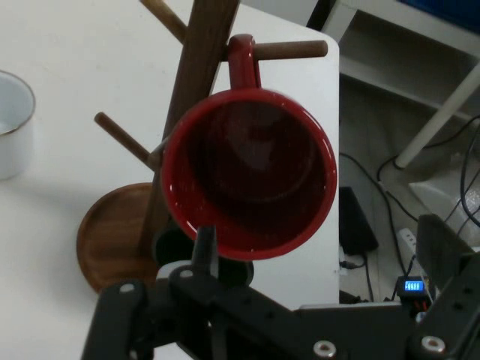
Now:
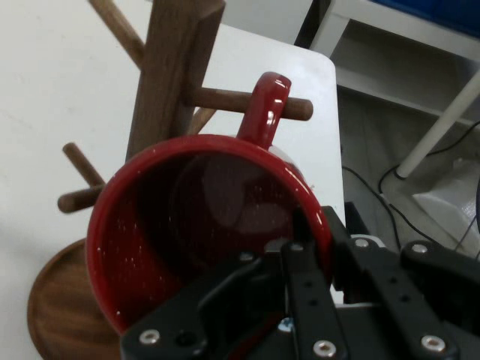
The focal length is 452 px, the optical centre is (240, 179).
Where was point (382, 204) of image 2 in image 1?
[380, 191]
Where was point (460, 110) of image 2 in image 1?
[459, 103]
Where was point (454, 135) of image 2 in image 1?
[453, 131]
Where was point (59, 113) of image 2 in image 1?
[87, 69]
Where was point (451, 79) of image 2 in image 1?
[452, 75]
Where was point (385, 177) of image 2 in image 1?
[384, 166]
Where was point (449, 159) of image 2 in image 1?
[447, 153]
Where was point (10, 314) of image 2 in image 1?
[42, 232]
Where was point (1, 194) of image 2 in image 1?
[36, 133]
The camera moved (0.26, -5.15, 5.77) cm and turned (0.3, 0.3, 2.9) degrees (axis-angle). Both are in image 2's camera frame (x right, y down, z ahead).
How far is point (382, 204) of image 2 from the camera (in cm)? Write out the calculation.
Same point in image 1: (380, 191)
Lens distortion: small
Corrected for the turn = (380, 191) rotated by (-0.3, -0.3, -2.9) degrees = (378, 186)
Disparity in y = 186 - 204 = -18 px
Pixels from centre = 186 - 179 = 7 px
Depth = (focal length × move down - pixels from centre × move ahead) / disparity = (452 × (-5.15) - 7 × 5.77) / (-18) = (-2327.8 - 40.39) / (-18) = -2368.19 / (-18) = 131.6 cm
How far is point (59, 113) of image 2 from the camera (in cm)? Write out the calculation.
Same point in image 1: (87, 69)
Lens distortion: small
Corrected for the turn = (87, 69) rotated by (-0.3, -0.3, -2.9) degrees = (79, 79)
Disparity in y = 79 - 113 = -34 px
Pixels from centre = 79 - 179 = -100 px
Depth = (focal length × move down - pixels from centre × move ahead) / disparity = (452 × (-5.15) - (-100) × 5.77) / (-34) = (-2327.8 - (-577)) / (-34) = -1750.8 / (-34) = 51.5 cm
